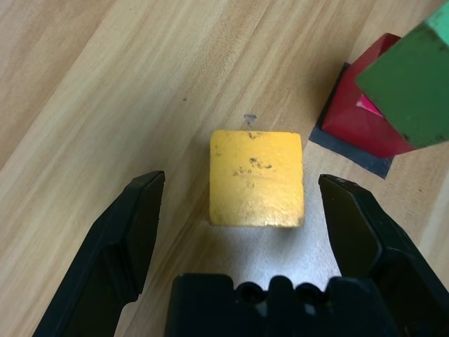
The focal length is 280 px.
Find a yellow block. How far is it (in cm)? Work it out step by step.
Pixel: (257, 177)
Edge pixels: (256, 226), (257, 130)
Apparent size = √((257 − 256)² + (226 − 130)²) = 96 px
Actual size ≈ 3.9 cm
Distance = focal length × actual size / apparent size = 280 × 3.9 / 96 = 11.4 cm
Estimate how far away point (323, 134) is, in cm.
15.6
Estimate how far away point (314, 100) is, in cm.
15.8
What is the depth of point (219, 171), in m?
0.112
